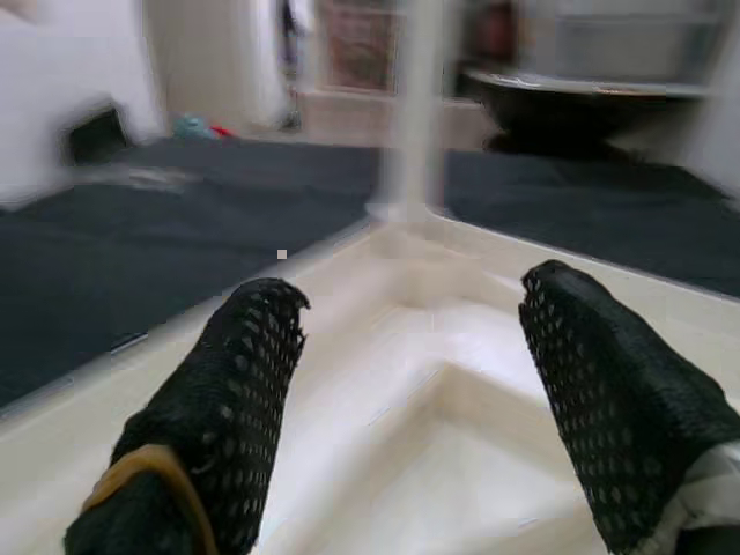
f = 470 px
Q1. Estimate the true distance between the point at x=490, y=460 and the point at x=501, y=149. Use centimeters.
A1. 74.1

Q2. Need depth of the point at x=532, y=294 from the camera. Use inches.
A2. 3.7

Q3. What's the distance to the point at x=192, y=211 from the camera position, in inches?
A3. 18.7

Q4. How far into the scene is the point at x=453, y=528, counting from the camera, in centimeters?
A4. 17.5

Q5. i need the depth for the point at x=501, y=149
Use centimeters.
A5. 85.0

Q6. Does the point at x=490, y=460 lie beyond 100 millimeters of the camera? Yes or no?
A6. yes

